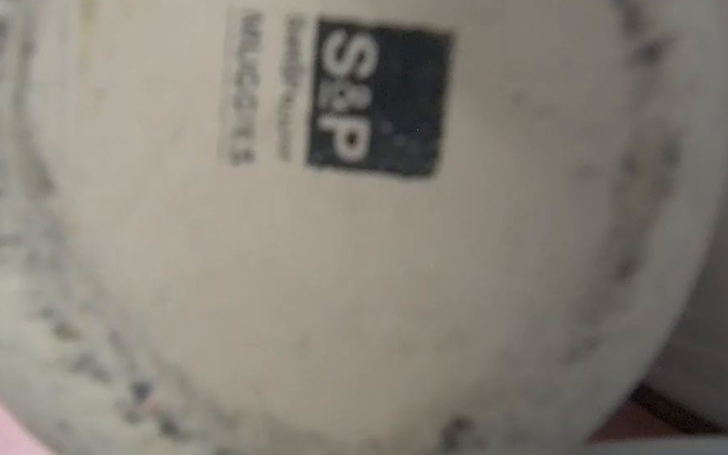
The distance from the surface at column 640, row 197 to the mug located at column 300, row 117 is 3 cm.
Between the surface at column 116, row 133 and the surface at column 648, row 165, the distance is 4 cm.
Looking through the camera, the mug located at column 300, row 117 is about 4 cm away.
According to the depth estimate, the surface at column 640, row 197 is 5 cm from the camera.
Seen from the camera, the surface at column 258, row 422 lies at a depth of 4 cm.
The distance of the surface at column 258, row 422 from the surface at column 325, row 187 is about 2 cm.
